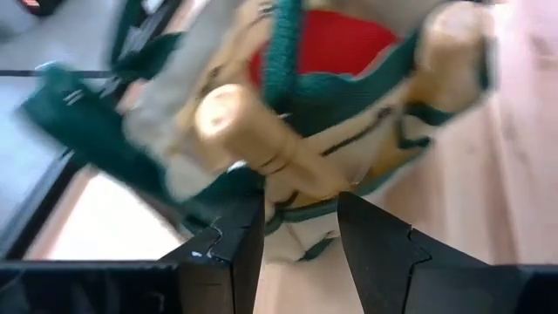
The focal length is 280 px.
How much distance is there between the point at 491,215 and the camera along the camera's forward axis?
207 millimetres

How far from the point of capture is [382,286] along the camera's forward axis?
7.1 centimetres

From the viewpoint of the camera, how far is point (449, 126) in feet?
0.824

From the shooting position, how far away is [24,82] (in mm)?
2106

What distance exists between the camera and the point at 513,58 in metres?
0.276

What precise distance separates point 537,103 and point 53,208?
18.65 inches

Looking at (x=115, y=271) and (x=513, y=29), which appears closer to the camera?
(x=115, y=271)

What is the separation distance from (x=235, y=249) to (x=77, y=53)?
9.184 ft

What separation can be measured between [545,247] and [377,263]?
0.196m

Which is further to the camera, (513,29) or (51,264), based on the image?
(513,29)

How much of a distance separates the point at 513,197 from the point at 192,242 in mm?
243

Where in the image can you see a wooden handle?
(262,148)

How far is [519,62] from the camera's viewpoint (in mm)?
272

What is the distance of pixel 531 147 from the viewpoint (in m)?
0.227

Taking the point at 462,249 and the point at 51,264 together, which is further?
the point at 462,249

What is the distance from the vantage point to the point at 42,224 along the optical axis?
279 mm

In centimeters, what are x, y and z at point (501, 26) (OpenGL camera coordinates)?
(23.8, 14.3, -30.0)

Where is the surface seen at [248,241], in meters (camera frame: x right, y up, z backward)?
(-0.008, -0.019, -0.067)
